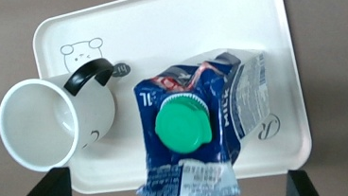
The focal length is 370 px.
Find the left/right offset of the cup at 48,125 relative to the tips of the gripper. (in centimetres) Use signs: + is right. -17.1
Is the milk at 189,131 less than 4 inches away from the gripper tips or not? Yes
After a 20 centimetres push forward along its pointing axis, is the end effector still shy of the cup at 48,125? Yes
